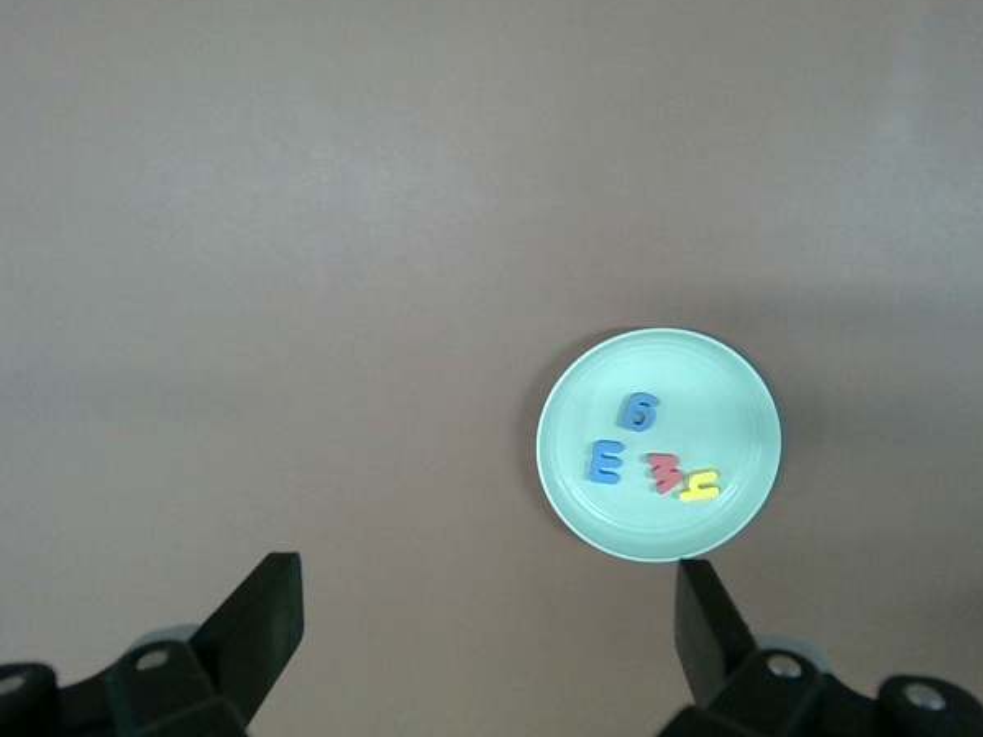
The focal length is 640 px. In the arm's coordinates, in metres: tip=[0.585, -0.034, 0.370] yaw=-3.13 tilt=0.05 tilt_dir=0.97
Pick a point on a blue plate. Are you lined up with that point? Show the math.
Blue plate: at (658, 437)
Going straight down, the gripper lands at: (531, 365)
Error right in the image ~ 0.107 m
Error up in the image ~ -0.063 m
Image right, in the arm's axes = (cos(yaw), sin(yaw)) = (cos(-3.13), sin(-3.13)) = (-1.000, -0.012)
Image up, in the arm's axes = (-sin(yaw), cos(yaw)) = (0.012, -1.000)
Move = error right * image right + error up * image up = 0.107 * (-1.000, -0.012) + (-0.063) * (0.012, -1.000) = (-0.108, 0.062) m
Goal = tip + move = (0.585, -0.034) + (-0.108, 0.062) = (0.477, 0.028) m
Length of the move = sqrt((-0.108)**2 + 0.062**2) = 0.125 m
Lined up (within 0.02 m)? 0.125 >= 0.02, so no
